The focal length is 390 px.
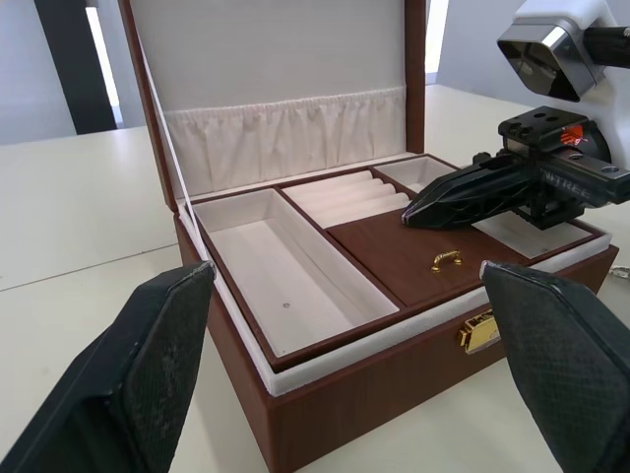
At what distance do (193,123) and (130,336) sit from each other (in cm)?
23.9

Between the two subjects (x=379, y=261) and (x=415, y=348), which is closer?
(x=415, y=348)

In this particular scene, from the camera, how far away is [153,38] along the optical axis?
0.809 ft

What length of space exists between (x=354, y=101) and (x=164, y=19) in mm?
159

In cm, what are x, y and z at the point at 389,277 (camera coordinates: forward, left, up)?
(19.2, -3.5, -2.1)

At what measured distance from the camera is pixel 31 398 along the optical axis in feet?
0.670

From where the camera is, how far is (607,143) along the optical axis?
0.196m

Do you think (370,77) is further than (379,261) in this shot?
Yes

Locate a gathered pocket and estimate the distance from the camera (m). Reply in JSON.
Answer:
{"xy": [285, 133], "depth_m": 0.312}

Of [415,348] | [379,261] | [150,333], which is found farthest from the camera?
[379,261]

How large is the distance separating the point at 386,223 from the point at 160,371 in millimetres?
188

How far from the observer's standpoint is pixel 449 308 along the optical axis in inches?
6.94

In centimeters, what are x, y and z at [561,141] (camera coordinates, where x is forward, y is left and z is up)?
(19.9, -12.5, 4.8)

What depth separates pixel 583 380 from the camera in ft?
0.212

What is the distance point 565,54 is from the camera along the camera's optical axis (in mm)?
171

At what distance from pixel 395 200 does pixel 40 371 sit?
0.242 m

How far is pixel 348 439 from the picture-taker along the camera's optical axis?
0.180 m

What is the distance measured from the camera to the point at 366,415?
0.177 meters
